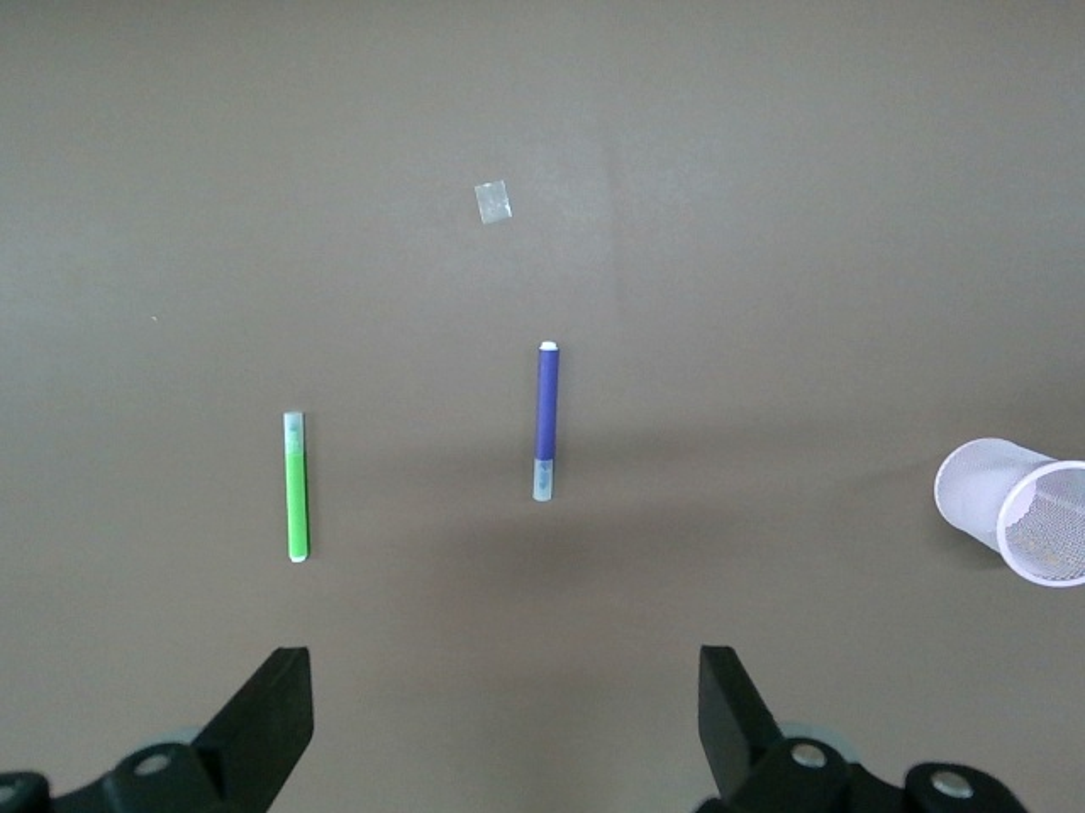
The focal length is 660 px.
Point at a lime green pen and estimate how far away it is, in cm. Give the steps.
Pixel: (295, 486)
Opposite edges: (293, 412), (299, 561)
Size in the image = √((299 − 293)² + (561 − 412)²) = 149 px
Physical size ≈ 13.3 cm
Depth = focal length × physical size ÷ size in the image = 660 × 13.3 ÷ 149 = 58.9 cm
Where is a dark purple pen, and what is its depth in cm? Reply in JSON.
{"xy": [543, 422], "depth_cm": 54.5}
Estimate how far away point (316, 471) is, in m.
0.57
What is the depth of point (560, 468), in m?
0.56
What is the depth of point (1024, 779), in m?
0.59
